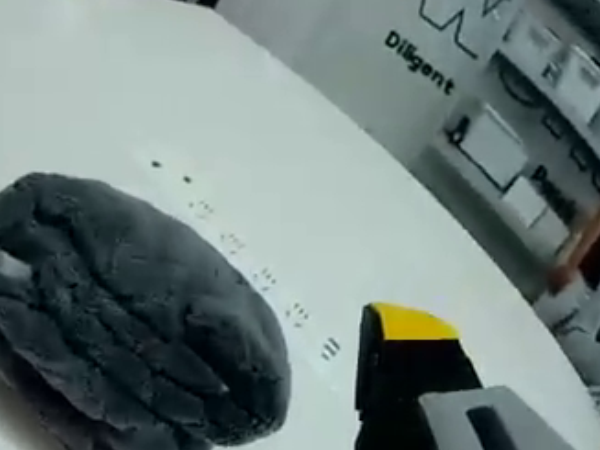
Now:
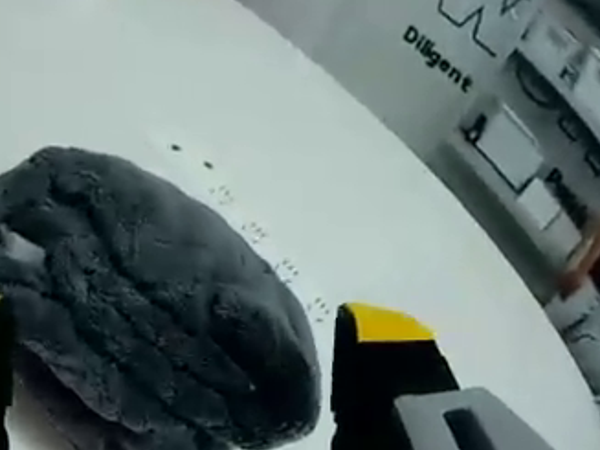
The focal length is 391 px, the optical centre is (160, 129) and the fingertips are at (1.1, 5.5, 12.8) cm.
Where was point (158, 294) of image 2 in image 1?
[135, 305]
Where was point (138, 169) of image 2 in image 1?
[115, 192]
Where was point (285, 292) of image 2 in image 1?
[257, 301]
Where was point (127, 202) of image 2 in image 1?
[105, 223]
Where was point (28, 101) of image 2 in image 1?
[13, 123]
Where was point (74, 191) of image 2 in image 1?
[56, 214]
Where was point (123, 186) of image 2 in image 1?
[101, 208]
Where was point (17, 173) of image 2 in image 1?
[4, 197]
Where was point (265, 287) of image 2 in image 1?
[237, 297]
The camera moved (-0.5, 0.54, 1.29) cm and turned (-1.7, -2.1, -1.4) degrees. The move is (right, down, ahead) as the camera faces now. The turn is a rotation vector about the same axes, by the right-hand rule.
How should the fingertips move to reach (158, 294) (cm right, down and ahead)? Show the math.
In image 1: (135, 305)
Lens distortion: too large to triangulate
Estimated depth: about 12.3 cm
Right of the camera: about 0.0 cm
Down from the camera: about 5.5 cm
Offset = (right, down, depth) - fingertips = (0.0, 5.5, 12.3) - (1.1, 5.5, 12.8) = (-1.1, 0.0, -0.5) cm
If I closed now, would that point be between the fingertips? yes
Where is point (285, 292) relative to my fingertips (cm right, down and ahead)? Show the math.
In image 1: (257, 301)
Lens distortion: too large to triangulate
Estimated depth: about 14.5 cm
Right of the camera: about 5.1 cm
Down from the camera: about 6.7 cm
Offset = (right, down, depth) - fingertips = (5.1, 6.7, 14.5) - (1.1, 5.5, 12.8) = (4.0, 1.2, 1.7) cm
If I closed now, would that point be between the fingertips? no
